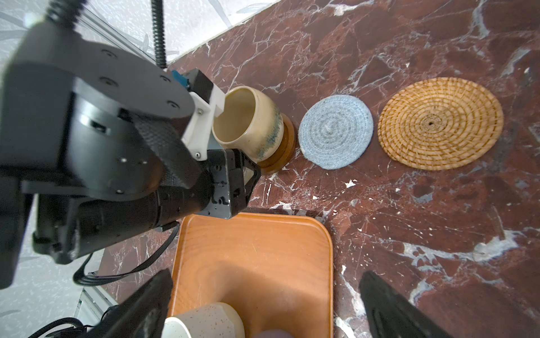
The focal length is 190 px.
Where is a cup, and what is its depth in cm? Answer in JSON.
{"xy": [214, 320], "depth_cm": 24.3}
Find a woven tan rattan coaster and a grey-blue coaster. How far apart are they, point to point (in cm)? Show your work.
Woven tan rattan coaster: pixel (441, 120), depth ≈ 21.3 cm
Grey-blue coaster: pixel (336, 124), depth ≈ 27.7 cm
Difference in the image plane ≈ 9.4 cm
Depth difference = 27.7 - 21.3 = 6.4 cm
Straight-line distance = sqrt(difference in the image plane^2 + depth difference^2) = sqrt(9.4^2 + 6.4^2) = 11.4 cm
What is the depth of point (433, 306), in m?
0.183
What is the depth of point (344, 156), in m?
0.260
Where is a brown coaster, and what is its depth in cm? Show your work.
Pixel: (270, 166)
Edge pixels: (267, 174), (292, 123)
Apparent size = sqrt((292 - 267)^2 + (174 - 123)^2) = 57 px
True size ≈ 9.0 cm
Depth = focal length * true size / apparent size = 190 * 9.0 / 57 = 30.0 cm
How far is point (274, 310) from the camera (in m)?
0.260
